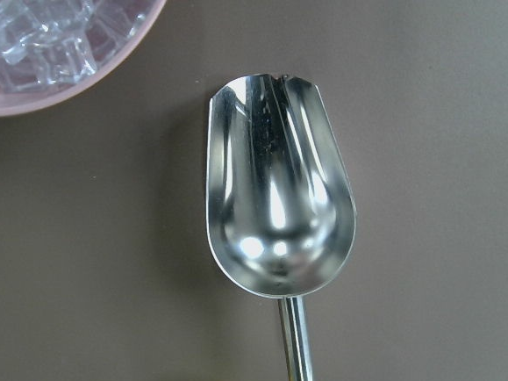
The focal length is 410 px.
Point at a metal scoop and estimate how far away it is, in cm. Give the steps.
Location: (281, 212)
Endpoints: (211, 247), (351, 247)
Size in the image = 351 − 211 = 140 px
Real size ≈ 9.2 cm
Depth = focal length × real size / size in the image = 410 × 9.2 / 140 = 26.9 cm
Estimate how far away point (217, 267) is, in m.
0.314
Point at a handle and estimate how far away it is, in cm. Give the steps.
Location: (291, 306)
Endpoints: (287, 360), (309, 357)
Size in the image = √((309 − 287)² + (360 − 357)²) = 22 px
Real size ≈ 1.6 cm
Depth = focal length × real size / size in the image = 410 × 1.6 / 22 = 29.8 cm
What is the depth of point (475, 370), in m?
0.350
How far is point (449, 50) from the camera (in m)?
0.275
